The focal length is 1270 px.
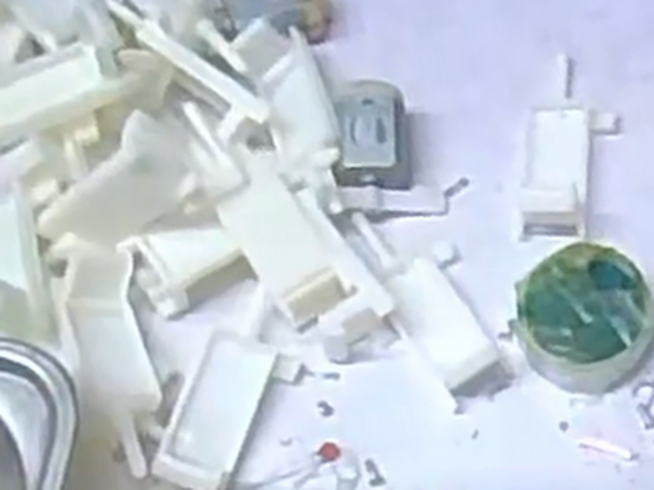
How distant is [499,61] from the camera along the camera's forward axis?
0.36 metres

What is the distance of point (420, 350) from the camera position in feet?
1.03

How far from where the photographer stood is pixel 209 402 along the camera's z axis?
1.006 ft

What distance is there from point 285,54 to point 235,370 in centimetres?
9.1

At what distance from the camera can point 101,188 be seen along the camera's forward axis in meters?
0.31

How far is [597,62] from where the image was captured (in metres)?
0.35

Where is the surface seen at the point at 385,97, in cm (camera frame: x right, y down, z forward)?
(1.6, -3.8, 33.6)

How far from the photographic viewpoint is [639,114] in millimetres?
344

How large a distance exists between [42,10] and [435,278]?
122mm

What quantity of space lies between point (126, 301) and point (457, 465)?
90mm

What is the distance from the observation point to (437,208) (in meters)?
0.34

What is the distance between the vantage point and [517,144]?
34.2 centimetres

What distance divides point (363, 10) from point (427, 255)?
0.275 ft

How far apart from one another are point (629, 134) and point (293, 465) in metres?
0.13

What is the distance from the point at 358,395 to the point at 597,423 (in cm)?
5.9

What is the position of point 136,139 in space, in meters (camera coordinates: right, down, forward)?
(-0.043, -0.024, 0.305)

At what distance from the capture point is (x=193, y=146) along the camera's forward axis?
12.36 inches

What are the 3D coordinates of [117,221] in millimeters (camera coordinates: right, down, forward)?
(-50, -5, 318)
